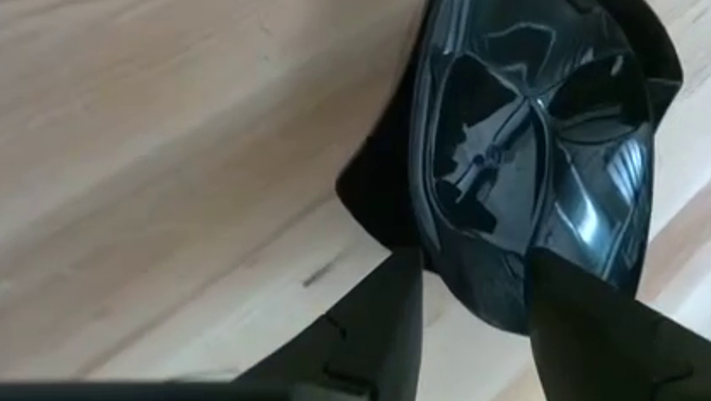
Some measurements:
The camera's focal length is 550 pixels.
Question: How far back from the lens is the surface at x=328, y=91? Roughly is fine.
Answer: 14 centimetres.

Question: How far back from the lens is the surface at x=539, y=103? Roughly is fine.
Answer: 12 centimetres.

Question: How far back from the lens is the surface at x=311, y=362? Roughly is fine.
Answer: 6 centimetres.

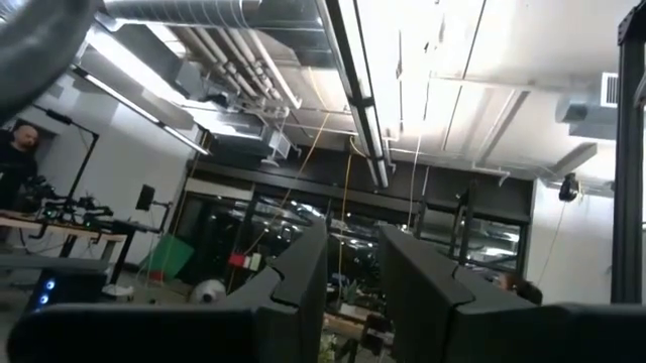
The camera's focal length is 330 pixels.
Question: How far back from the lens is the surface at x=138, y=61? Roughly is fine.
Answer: 325 centimetres.

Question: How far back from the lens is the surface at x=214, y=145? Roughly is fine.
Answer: 561 centimetres.

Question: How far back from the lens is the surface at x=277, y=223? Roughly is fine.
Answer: 509 centimetres.

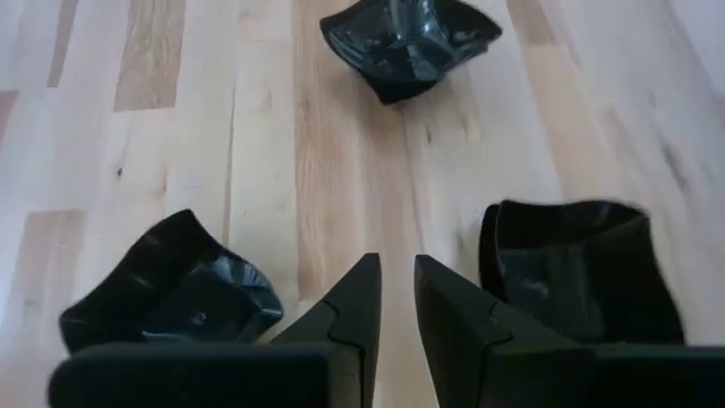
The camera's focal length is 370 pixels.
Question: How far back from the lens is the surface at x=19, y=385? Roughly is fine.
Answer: 21 centimetres.

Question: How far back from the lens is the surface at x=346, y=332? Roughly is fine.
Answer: 6 centimetres.

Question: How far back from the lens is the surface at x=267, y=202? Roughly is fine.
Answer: 24 centimetres.

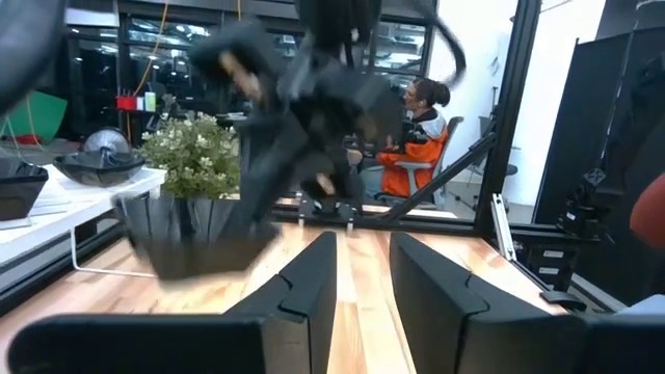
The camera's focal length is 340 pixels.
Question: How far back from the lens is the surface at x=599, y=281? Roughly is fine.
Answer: 230 centimetres.

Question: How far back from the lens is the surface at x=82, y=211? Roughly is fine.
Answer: 30 centimetres.

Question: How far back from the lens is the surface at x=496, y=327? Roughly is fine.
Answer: 5 centimetres.

